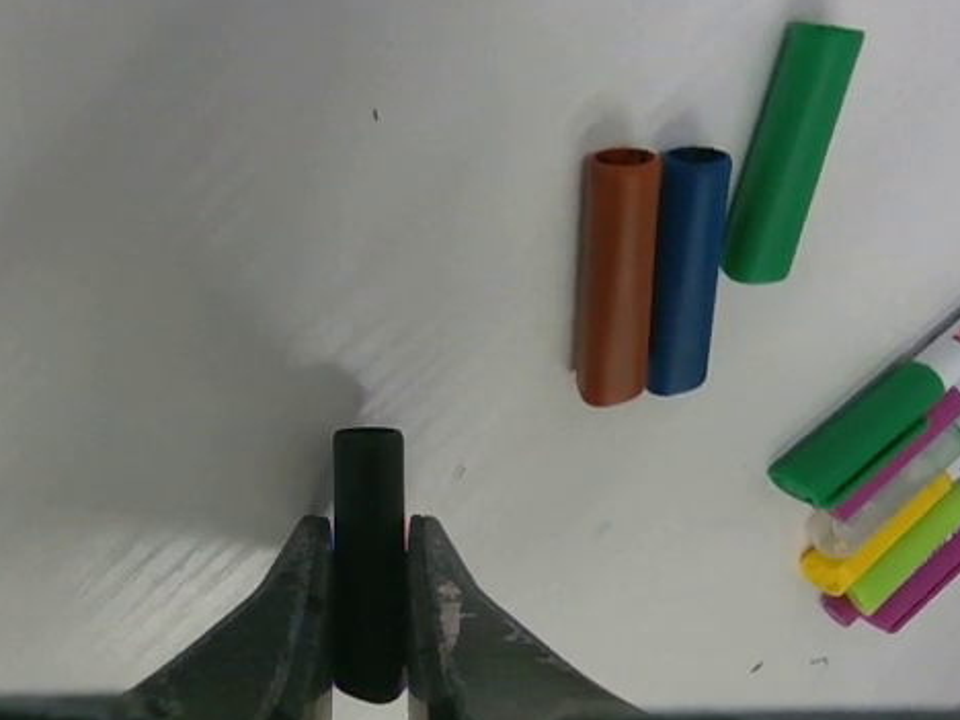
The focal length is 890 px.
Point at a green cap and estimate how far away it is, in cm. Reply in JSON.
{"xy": [792, 154], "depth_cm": 14.4}
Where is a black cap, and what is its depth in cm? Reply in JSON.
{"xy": [366, 464], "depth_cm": 13.0}
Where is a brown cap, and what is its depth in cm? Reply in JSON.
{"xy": [618, 277], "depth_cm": 14.0}
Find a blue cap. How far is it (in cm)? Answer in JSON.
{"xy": [690, 265], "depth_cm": 14.4}
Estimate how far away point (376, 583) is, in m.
0.130
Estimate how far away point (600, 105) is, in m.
0.132
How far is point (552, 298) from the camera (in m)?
0.146
